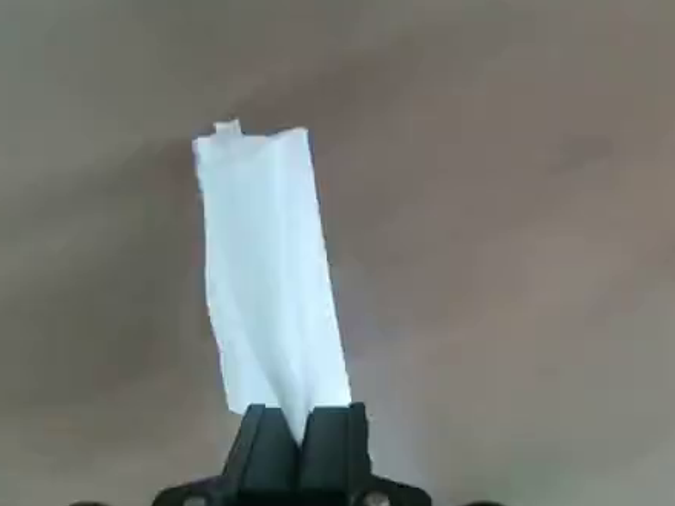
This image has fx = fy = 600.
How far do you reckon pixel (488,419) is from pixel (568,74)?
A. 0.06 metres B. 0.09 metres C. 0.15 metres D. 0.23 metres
D
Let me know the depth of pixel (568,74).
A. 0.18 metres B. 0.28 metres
B
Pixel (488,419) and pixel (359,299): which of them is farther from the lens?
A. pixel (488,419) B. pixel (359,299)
A
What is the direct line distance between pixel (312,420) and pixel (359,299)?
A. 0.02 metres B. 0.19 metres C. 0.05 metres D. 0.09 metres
B
